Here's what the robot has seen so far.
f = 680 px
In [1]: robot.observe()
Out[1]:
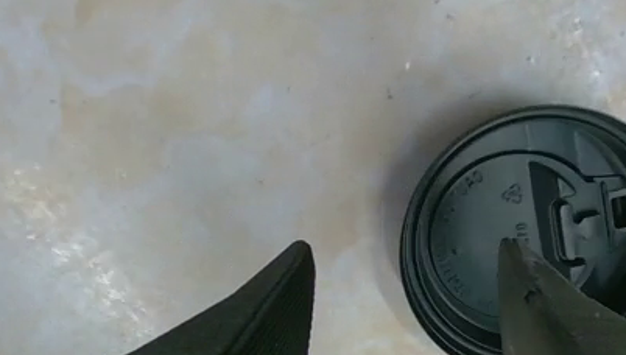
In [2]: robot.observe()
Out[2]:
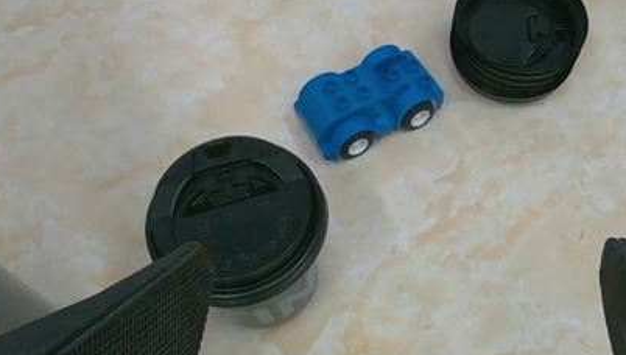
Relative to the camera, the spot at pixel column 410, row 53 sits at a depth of 0.484 metres.
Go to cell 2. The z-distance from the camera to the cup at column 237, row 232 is 0.333 metres.
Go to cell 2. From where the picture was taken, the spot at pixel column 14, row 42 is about 0.559 metres away.
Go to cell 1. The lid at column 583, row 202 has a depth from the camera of 0.204 metres.
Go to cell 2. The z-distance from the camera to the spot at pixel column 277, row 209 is 0.336 metres.
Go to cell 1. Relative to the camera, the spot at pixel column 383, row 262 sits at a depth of 0.225 metres.
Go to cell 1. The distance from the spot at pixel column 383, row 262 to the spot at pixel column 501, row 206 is 0.044 metres.
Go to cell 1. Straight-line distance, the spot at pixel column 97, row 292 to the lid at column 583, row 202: 0.157 metres.
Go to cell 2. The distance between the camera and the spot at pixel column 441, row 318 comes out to 0.401 metres.
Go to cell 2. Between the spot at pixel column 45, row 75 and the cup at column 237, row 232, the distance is 0.281 metres.
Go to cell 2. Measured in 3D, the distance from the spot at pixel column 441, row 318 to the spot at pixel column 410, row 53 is 0.194 metres.
